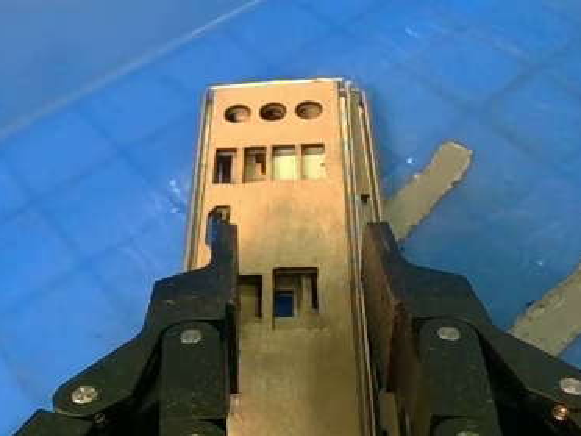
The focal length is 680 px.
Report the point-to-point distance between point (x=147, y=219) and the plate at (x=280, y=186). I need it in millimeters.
About 42 mm.
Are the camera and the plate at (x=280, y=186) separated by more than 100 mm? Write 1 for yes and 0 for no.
1
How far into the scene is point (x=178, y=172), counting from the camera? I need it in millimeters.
It's 216 mm away.
